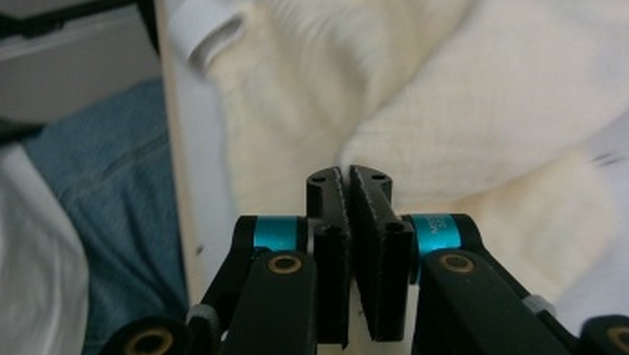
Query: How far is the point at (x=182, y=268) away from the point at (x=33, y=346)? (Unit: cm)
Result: 9.8 cm
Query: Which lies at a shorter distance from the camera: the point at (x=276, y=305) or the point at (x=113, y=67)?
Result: the point at (x=276, y=305)
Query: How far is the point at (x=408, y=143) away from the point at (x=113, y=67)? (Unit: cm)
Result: 115.4 cm
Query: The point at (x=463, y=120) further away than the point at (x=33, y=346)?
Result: no
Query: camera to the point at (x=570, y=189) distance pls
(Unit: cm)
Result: 15.0 cm
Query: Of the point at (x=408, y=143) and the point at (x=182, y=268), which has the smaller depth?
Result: the point at (x=408, y=143)
